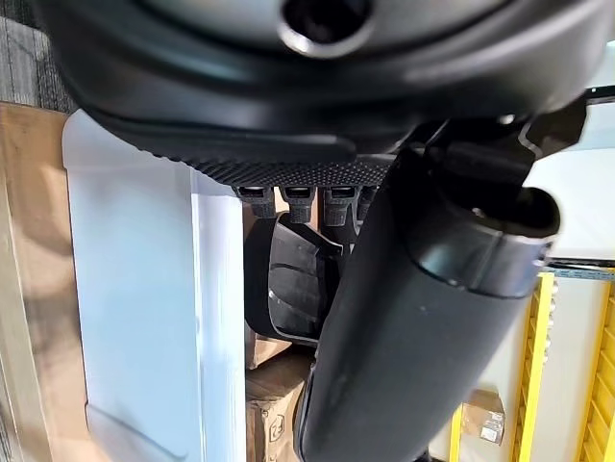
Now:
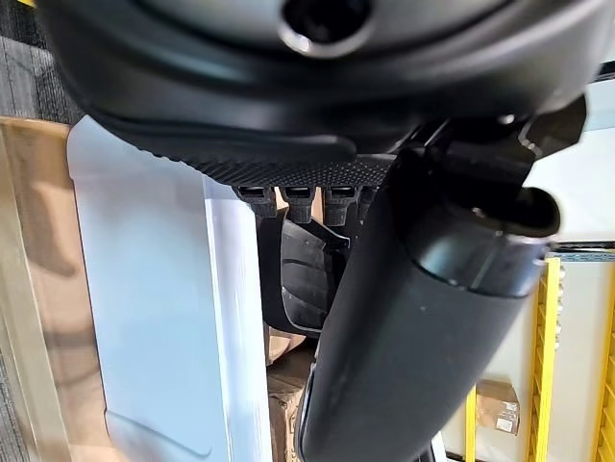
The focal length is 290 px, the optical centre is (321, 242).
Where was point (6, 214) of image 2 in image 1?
out of view
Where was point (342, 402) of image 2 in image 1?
on the gripper
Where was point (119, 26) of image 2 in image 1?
on the gripper
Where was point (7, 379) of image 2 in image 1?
out of view
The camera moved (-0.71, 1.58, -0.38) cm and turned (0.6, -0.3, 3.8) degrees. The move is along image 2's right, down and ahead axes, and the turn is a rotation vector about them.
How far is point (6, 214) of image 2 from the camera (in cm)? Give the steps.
Same point in image 1: out of view, so can't triangulate
Estimated depth: about 41.3 cm
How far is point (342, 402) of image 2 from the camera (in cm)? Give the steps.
Same point in image 1: it moves with the camera, so can't triangulate
Estimated depth: about 8.5 cm
